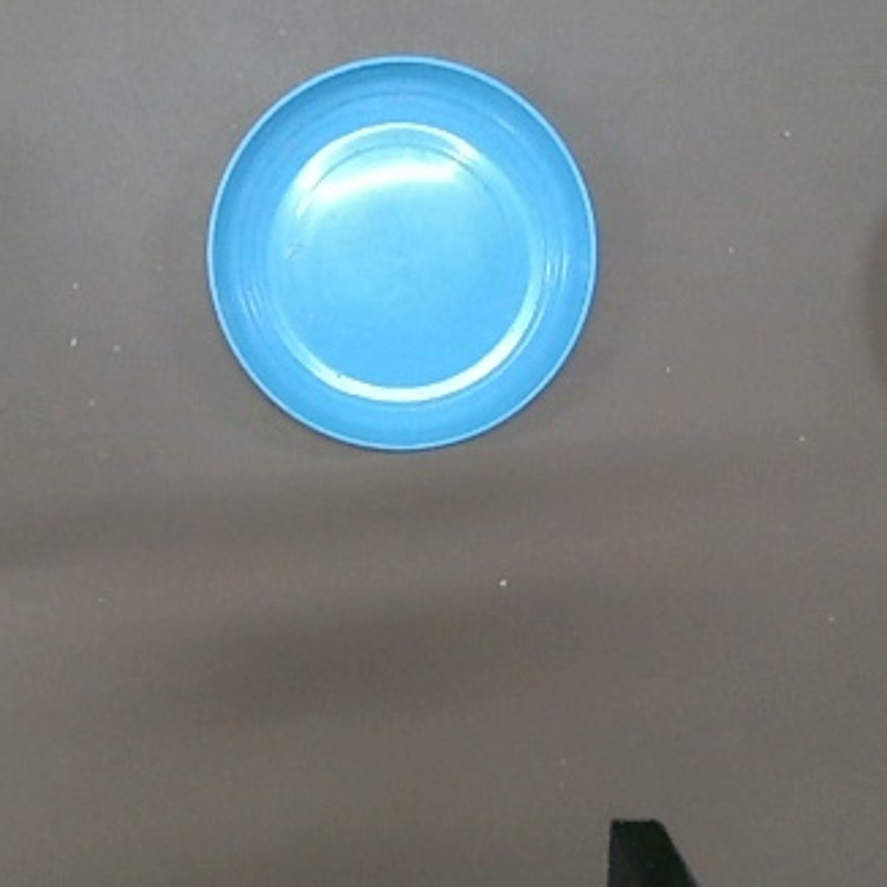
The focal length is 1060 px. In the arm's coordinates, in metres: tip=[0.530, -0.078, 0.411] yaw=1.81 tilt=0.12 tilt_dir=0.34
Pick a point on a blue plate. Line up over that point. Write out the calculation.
Blue plate: pixel (404, 221)
Going straight down, the gripper lands at: (339, 405)
Gap right in the image: about 0.036 m
Gap up in the image: about 0.095 m
Image right, in the arm's axes = (cos(yaw), sin(yaw)) = (cos(1.81), sin(1.81)) = (-0.237, 0.972)
Image up, in the arm's axes = (-sin(yaw), cos(yaw)) = (-0.972, -0.237)
Move = gap right * image right + gap up * image up = 0.036 * (-0.237, 0.972) + 0.095 * (-0.972, -0.237) = (-0.101, 0.012) m
Goal = tip + move = (0.530, -0.078) + (-0.101, 0.012) = (0.429, -0.066) m
Distance to move = sqrt((-0.101)^2 + 0.012^2) = 0.102 m
Already lined up (within 0.02 m)? 0.102 >= 0.02, so no
